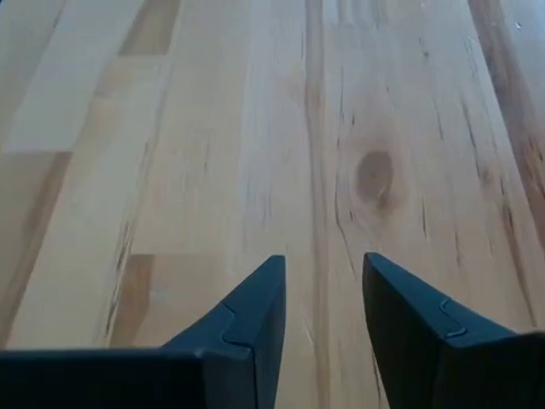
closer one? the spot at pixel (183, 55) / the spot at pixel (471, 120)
The spot at pixel (471, 120)

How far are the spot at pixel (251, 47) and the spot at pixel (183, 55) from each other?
~0.043 m

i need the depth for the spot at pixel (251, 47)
~0.226 m

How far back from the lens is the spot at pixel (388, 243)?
~0.157 m

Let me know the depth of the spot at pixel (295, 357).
~0.140 m

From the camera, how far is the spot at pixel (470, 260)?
~0.149 m

